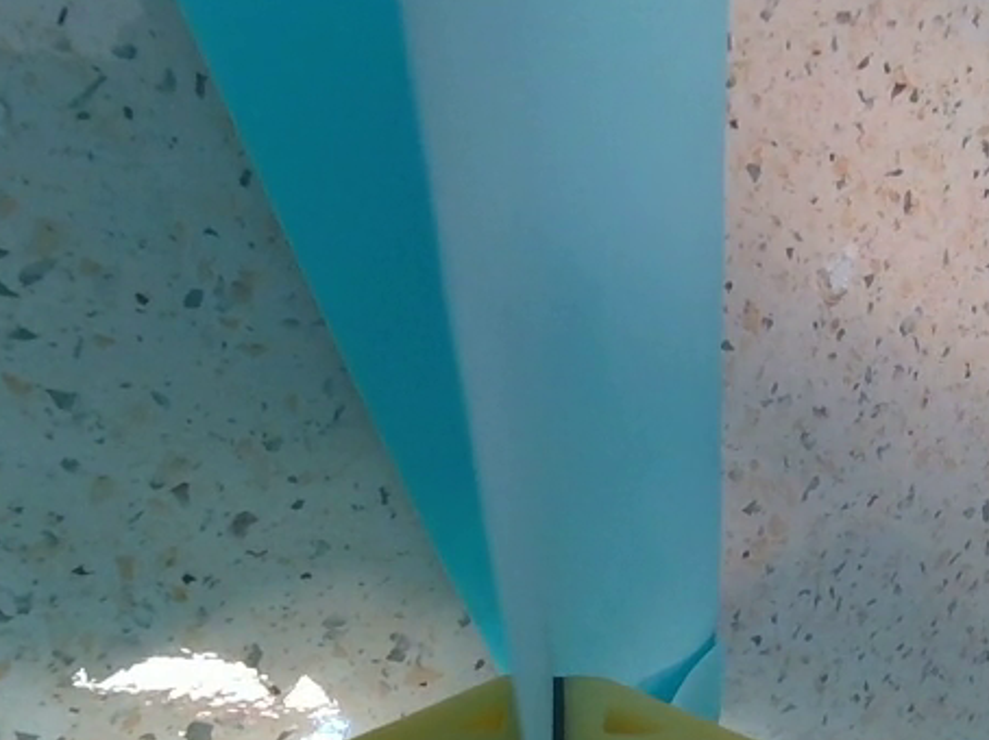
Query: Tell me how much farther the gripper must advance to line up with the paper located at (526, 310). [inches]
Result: 1.6 inches
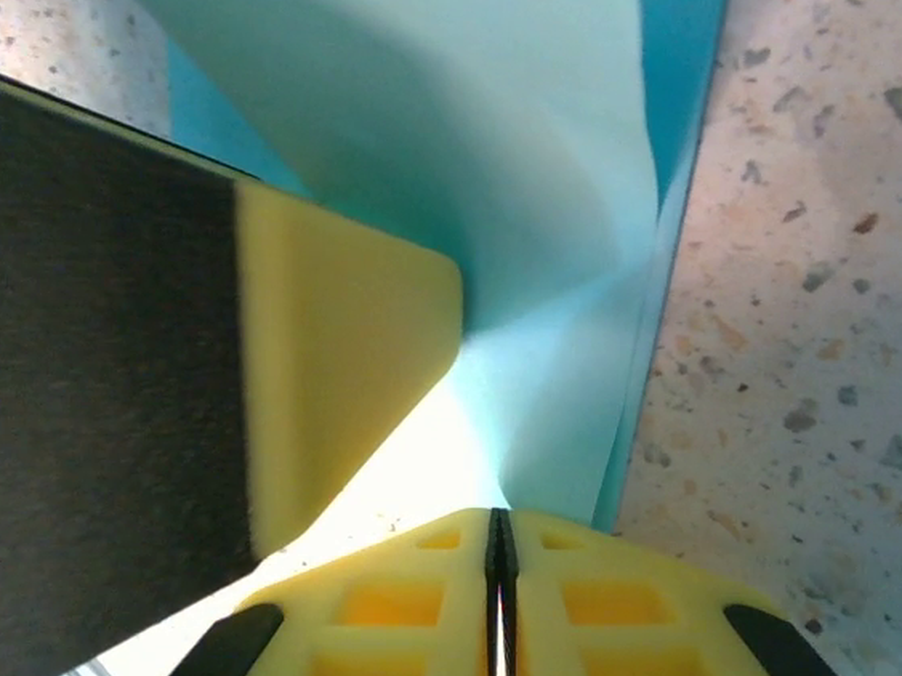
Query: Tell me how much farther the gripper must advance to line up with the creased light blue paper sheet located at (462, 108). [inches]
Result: 0.7 inches
